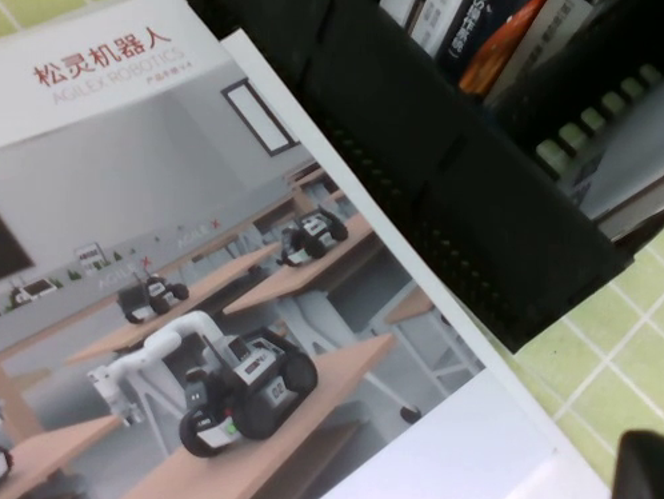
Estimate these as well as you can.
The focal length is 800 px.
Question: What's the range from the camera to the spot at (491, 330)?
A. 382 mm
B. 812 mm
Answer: A. 382 mm

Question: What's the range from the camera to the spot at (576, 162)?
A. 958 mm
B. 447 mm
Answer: B. 447 mm

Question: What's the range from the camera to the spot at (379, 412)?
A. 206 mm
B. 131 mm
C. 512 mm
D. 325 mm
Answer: D. 325 mm

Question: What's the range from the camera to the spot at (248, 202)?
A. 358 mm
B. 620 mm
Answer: A. 358 mm

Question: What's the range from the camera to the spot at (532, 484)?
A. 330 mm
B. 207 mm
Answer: A. 330 mm

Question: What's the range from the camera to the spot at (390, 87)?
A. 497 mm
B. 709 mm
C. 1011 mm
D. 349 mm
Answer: D. 349 mm

